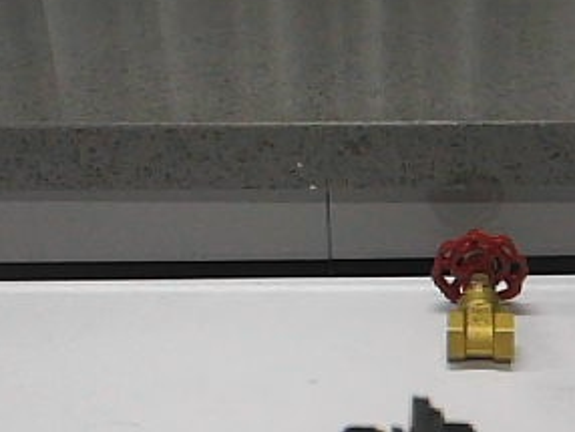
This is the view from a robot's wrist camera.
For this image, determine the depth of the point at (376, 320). 0.540 m
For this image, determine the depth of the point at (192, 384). 0.493 m
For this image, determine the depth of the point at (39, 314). 0.574 m
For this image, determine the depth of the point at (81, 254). 0.614 m
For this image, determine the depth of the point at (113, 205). 0.596 m
